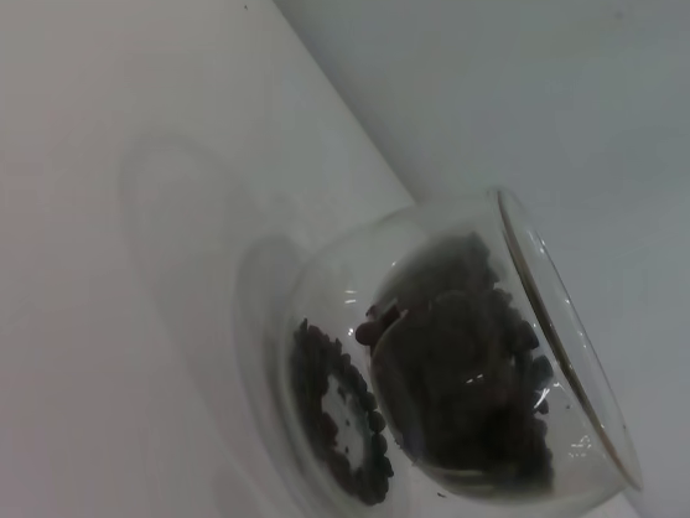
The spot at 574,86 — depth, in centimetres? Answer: Its depth is about 44.8 centimetres.
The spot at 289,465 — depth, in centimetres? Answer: Its depth is about 19.6 centimetres.
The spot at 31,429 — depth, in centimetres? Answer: Its depth is about 12.8 centimetres.
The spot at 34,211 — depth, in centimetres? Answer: Its depth is about 15.2 centimetres.
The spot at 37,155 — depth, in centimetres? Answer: Its depth is about 16.1 centimetres.
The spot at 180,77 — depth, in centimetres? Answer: Its depth is about 24.3 centimetres.
